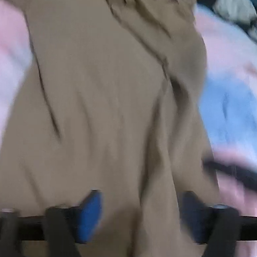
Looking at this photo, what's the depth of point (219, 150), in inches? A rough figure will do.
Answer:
It's about 15 inches away.
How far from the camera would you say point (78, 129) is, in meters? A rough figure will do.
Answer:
It's about 0.28 meters away.
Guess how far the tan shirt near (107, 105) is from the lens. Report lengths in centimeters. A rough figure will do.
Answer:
I'd estimate 31 centimeters.
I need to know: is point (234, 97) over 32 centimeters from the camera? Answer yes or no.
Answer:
yes
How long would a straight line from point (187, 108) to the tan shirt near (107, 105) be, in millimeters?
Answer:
My estimate is 126 millimeters.
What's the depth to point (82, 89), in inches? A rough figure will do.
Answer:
I'd estimate 12 inches.
